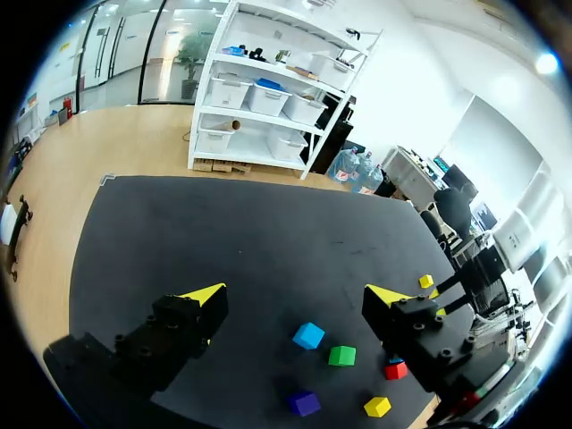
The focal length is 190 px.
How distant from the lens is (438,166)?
2.41 metres

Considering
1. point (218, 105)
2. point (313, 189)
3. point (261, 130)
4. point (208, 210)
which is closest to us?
point (208, 210)

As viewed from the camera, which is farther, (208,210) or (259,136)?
(259,136)

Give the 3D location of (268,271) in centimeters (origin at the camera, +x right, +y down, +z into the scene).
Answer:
(-4.4, 8.8, 30.6)

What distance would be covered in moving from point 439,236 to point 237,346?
5.825ft

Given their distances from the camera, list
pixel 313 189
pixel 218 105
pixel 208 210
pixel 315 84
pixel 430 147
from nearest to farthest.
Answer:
pixel 208 210 → pixel 313 189 → pixel 218 105 → pixel 315 84 → pixel 430 147

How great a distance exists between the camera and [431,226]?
1374 mm

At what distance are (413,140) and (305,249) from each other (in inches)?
117.63

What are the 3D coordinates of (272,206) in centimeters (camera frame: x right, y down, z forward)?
(-4.9, -2.6, 41.2)

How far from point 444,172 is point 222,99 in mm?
3252

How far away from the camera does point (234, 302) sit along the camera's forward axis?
0.25 metres

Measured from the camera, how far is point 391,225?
59.1 centimetres

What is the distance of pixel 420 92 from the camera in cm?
172.2

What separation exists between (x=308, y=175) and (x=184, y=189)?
175.9 centimetres

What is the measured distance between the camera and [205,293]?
0.09 m

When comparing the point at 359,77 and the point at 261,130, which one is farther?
the point at 261,130

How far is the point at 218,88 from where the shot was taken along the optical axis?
3.236 ft

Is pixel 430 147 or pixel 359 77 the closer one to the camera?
pixel 359 77

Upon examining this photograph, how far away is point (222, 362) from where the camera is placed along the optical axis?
179mm

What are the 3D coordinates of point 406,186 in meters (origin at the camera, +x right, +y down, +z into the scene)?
(1.899, -0.548, 2.772)

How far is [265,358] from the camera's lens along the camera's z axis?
0.21 m

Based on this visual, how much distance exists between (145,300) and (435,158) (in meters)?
3.72

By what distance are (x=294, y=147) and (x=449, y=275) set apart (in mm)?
1527
